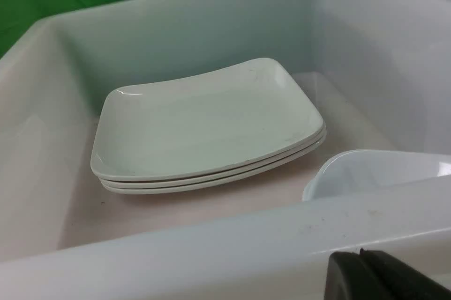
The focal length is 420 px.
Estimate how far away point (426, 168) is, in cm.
30.5
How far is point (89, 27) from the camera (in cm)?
54.9
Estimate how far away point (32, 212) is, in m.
0.359
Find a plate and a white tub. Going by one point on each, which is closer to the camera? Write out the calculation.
Plate: at (201, 124), depth ≈ 47.7 cm
White tub: at (389, 60), depth ≈ 40.6 cm
Depths: 40.6 < 47.7
Closer: white tub
